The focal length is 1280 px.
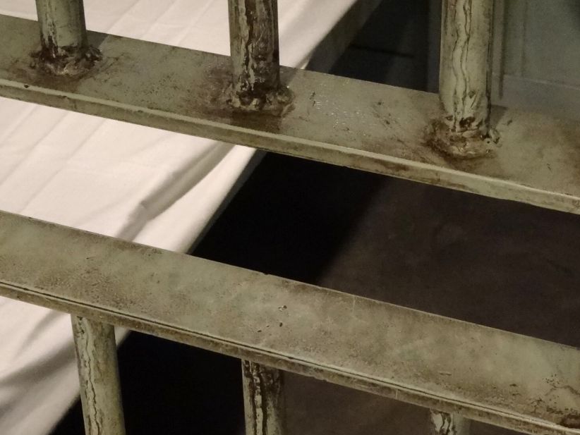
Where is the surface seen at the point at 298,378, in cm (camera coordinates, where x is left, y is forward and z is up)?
(-1, 218, -27)

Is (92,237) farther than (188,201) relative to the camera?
No

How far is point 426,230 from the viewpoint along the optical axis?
2.54 meters

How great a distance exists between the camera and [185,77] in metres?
0.68

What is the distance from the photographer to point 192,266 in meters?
0.76

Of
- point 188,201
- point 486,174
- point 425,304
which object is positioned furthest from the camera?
point 425,304

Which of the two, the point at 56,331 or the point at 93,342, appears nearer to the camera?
the point at 93,342

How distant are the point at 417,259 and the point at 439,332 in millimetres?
1758

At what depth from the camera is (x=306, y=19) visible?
7.12ft

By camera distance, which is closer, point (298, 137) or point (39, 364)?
point (298, 137)

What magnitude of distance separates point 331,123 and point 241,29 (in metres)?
0.07

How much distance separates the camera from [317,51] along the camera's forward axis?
2.14 m

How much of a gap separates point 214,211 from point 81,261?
3.41ft

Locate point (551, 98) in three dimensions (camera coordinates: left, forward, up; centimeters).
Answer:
(-58, 283, 27)

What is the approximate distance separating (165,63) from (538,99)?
226 centimetres

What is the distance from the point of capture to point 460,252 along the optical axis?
8.16 feet

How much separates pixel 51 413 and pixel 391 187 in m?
1.27

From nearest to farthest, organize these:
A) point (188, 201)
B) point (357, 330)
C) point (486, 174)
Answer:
point (486, 174), point (357, 330), point (188, 201)

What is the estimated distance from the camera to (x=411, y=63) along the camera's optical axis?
288 centimetres

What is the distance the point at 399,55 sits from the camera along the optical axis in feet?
9.38

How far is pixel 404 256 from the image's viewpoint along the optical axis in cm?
247

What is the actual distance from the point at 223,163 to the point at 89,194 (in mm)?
217

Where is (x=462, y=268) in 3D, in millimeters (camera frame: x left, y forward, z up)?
(-327, 2444, -95)
